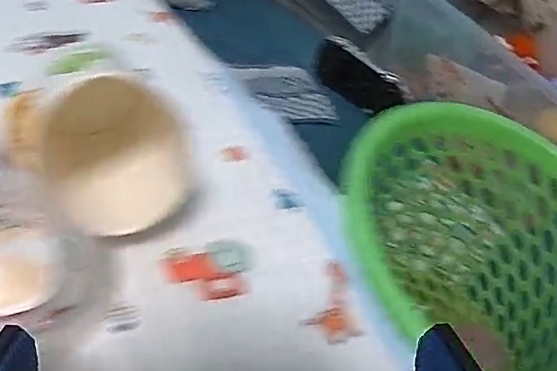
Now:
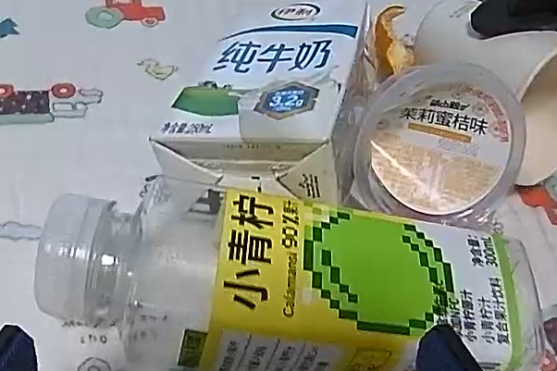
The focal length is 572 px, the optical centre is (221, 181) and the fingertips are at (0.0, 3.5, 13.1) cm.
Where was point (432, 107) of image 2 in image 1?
out of view
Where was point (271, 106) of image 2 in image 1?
out of view
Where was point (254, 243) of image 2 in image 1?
out of view
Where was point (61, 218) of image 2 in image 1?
out of view
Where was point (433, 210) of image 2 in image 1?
out of view
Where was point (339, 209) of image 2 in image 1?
out of view
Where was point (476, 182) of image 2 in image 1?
[27, 283]
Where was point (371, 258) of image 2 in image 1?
out of view
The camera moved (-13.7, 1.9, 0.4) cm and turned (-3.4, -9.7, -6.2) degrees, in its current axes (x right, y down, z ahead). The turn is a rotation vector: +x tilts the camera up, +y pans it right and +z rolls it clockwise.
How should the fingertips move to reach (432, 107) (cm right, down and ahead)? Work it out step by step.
Same point in image 1: out of view, so can't triangulate
Estimated depth ≈ 20.0 cm
Right of the camera ≈ 7.8 cm
Down from the camera ≈ -2.8 cm
From the fingertips = (right, down, depth) - fingertips = (7.8, -2.8, 20.0) - (0.0, 3.5, 13.1) = (7.8, -6.3, 6.9) cm
If I closed now, would that point be between the fingertips? no
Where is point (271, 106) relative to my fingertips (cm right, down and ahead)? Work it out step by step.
Same point in image 1: out of view, so can't triangulate
Estimated depth ≈ 19.3 cm
Right of the camera = (x - centre x) * depth / focal length = (271 - 221) * 19.3 / 572 = 1.7 cm
Down from the camera = (y - centre y) * depth / focal length = (106 - 181) * 19.3 / 572 = -2.5 cm
From the fingertips = (right, down, depth) - fingertips = (1.7, -2.5, 19.3) - (0.0, 3.5, 13.1) = (1.7, -6.0, 6.2) cm
If I closed now, would that point be between the fingertips? no
